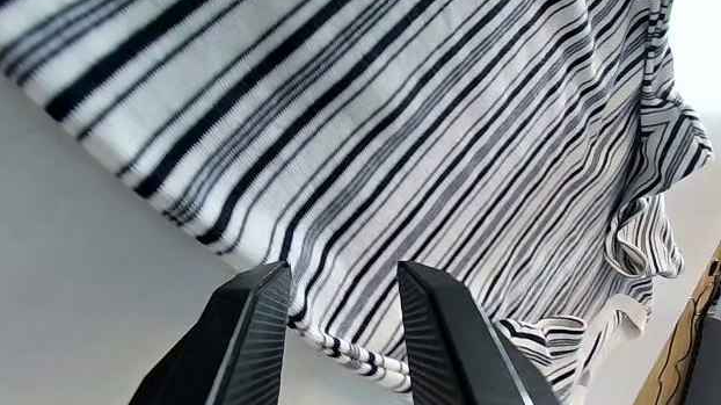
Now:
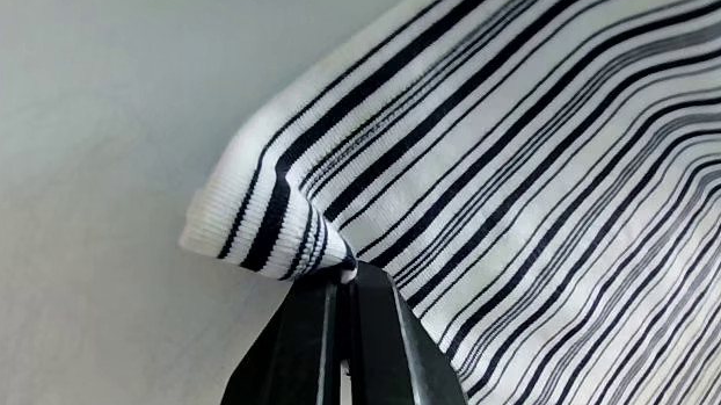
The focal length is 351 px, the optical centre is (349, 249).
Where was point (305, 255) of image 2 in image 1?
moved
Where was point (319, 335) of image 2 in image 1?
on the gripper
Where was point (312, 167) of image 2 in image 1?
moved
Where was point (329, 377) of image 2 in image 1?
on the gripper
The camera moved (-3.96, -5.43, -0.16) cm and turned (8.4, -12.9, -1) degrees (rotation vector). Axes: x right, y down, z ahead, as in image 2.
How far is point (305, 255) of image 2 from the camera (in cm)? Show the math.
In image 1: it moved, so can't triangulate
Estimated depth ≈ 7.9 cm
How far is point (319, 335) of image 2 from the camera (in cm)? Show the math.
In image 1: it moves with the camera, so can't triangulate
Estimated depth ≈ 6.6 cm
